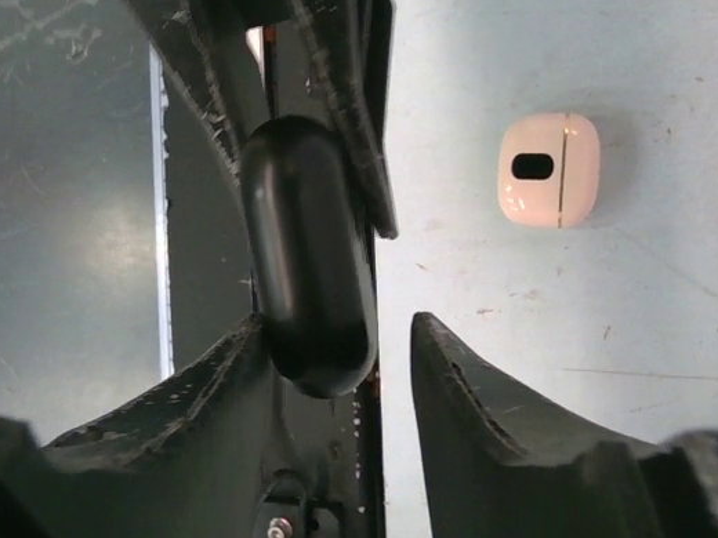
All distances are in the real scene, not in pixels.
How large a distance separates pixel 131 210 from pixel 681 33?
1.044ft

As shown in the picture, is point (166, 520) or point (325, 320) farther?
point (325, 320)

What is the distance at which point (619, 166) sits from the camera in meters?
0.283

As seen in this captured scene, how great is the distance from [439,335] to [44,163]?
370 millimetres

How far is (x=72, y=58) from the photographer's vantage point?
0.390 m

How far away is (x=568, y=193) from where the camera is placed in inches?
10.61

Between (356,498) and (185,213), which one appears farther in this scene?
(185,213)

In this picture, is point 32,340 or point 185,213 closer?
point 185,213

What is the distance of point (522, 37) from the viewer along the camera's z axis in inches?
11.69

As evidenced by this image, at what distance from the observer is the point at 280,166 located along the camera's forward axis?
132 mm

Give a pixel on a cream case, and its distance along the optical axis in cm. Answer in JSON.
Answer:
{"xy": [547, 168], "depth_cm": 27.1}

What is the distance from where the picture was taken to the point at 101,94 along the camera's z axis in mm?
382

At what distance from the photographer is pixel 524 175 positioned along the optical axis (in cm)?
27.5

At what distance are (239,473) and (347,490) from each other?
23.1 cm

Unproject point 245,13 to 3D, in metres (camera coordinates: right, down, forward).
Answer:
(-0.034, -0.076, 0.174)

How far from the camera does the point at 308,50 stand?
133 millimetres

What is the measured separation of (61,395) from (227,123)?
329 millimetres

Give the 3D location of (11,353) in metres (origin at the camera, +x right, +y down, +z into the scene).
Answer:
(-0.245, 0.060, 0.411)
